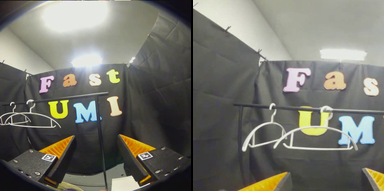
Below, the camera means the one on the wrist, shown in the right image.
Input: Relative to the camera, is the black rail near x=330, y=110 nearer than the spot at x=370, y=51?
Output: yes
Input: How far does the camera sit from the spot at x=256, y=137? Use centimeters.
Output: 126.3
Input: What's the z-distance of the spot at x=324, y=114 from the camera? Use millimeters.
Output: 1261
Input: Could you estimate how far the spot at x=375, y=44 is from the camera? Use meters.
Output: 2.511
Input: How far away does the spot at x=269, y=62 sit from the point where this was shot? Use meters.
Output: 1.685
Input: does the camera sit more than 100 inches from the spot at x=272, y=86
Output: no
